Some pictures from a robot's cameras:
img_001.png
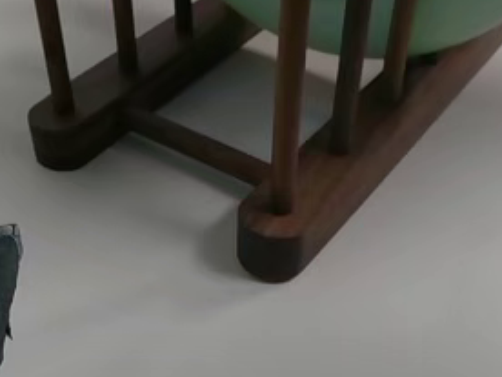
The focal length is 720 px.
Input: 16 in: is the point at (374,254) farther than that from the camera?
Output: no
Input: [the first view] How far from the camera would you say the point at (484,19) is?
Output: approx. 10.3 in
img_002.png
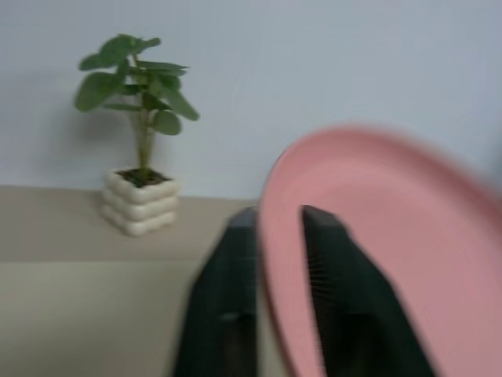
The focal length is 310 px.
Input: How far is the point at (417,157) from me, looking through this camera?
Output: approx. 7.9 in
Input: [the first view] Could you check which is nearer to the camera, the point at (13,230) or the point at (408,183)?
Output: the point at (13,230)
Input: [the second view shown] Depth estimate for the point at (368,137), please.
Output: approx. 7.7 in
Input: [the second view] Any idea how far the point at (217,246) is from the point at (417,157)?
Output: approx. 6.8 in
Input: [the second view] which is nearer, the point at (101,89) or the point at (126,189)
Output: the point at (101,89)
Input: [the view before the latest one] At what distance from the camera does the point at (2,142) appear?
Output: approx. 11.1 in
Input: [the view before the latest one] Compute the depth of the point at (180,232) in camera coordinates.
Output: approx. 9.7 in
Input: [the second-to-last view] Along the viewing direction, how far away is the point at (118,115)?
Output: approx. 11.0 in
